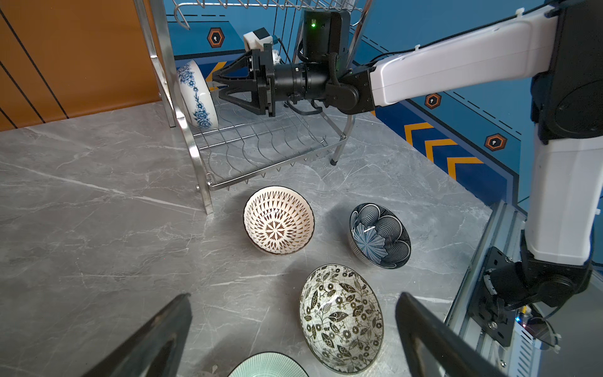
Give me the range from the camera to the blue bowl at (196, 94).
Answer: 36.1 cm, roughly.
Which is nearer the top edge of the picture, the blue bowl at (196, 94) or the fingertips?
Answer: The blue bowl at (196, 94) is closer to the top edge than the fingertips.
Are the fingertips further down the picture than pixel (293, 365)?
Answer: No.
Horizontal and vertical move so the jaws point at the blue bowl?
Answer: Just 16.9 cm to the left and 5.4 cm up.
